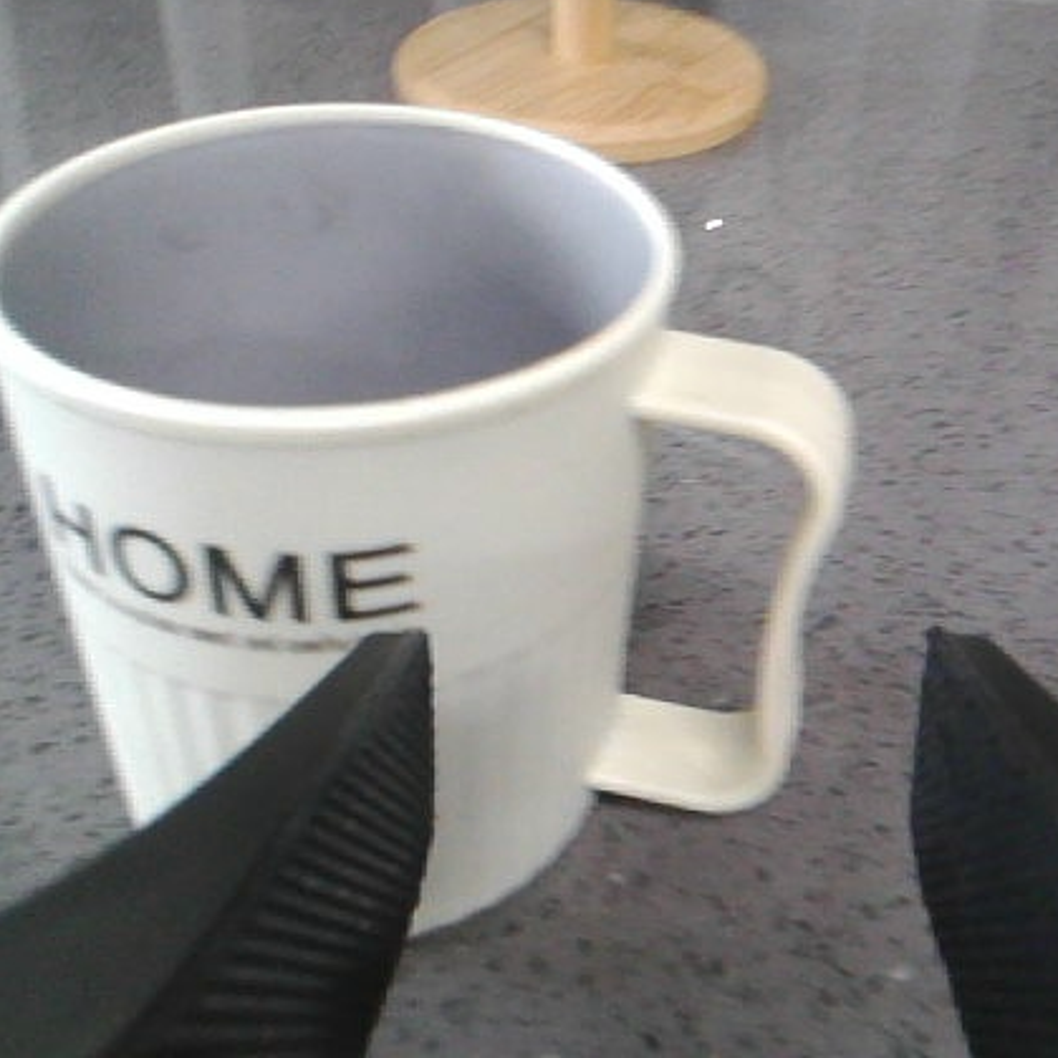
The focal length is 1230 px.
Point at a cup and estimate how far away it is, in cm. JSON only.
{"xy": [337, 362], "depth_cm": 20.0}
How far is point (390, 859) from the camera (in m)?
0.10
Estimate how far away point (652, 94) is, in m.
0.42
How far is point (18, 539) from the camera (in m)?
0.24
